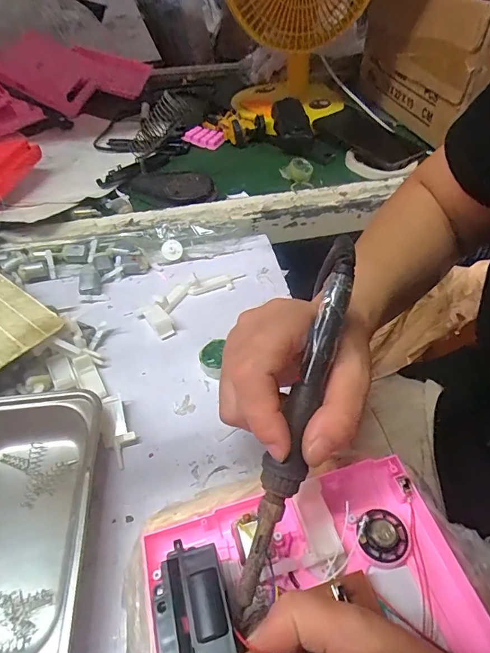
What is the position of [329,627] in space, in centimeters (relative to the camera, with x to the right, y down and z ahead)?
(3.5, 12.6, 17.7)

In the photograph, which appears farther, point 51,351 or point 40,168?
point 40,168

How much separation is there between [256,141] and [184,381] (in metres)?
0.458

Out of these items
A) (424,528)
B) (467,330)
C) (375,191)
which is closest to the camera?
(424,528)

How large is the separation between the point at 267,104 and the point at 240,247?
15.08 inches

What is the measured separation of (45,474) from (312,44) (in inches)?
25.65

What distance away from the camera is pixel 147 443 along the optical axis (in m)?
0.324

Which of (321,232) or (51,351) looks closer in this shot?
(51,351)

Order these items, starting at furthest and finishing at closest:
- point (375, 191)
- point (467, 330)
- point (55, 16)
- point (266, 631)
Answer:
point (55, 16) → point (467, 330) → point (375, 191) → point (266, 631)

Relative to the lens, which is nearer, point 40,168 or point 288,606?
point 288,606

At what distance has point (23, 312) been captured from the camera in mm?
370

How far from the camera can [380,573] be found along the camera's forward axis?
0.236 meters

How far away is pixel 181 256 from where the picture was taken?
474 millimetres

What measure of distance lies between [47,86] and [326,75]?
500mm

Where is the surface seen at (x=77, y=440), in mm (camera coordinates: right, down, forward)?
(-124, 85, 312)

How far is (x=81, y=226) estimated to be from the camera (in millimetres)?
494

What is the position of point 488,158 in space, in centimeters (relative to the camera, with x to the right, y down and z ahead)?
(17.7, -12.2, 30.6)

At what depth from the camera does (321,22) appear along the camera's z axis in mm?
594

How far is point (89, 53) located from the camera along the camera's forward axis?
766 mm

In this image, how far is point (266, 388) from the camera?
193mm

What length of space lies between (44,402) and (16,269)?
202 mm

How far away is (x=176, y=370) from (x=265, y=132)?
0.457 meters

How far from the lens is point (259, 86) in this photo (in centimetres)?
77.6
